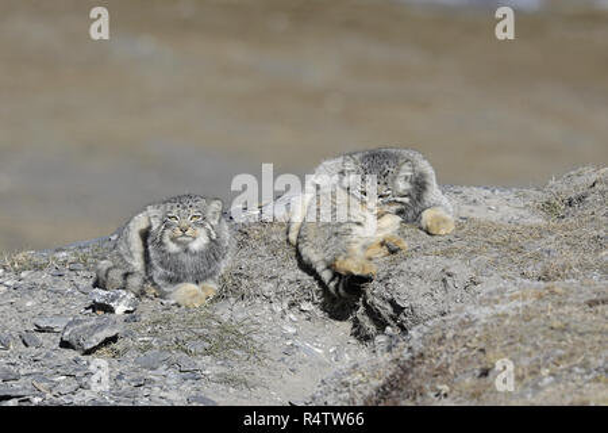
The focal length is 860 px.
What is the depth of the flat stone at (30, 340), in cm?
1056.6
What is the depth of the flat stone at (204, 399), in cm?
872.7
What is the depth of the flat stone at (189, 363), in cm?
970.3
